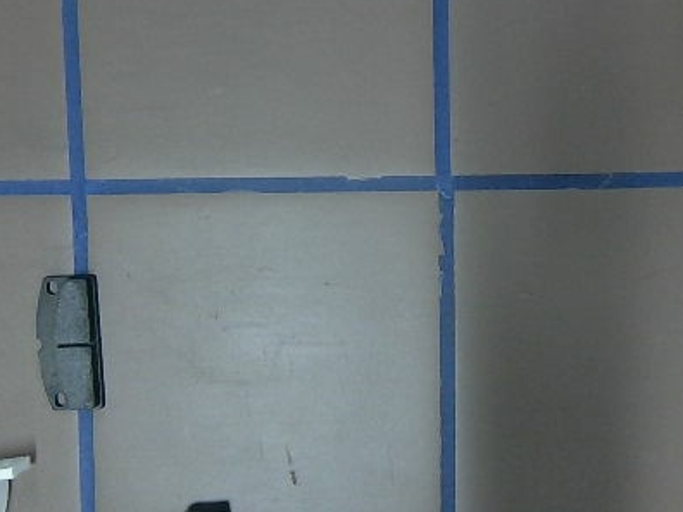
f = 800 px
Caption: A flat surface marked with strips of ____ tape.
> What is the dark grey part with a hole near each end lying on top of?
A strip of tape
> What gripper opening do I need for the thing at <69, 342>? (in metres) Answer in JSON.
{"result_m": 0.041}
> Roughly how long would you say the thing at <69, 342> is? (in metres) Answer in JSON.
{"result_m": 0.090}
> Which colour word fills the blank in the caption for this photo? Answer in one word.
Blue
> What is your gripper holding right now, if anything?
Nothing that can be seen
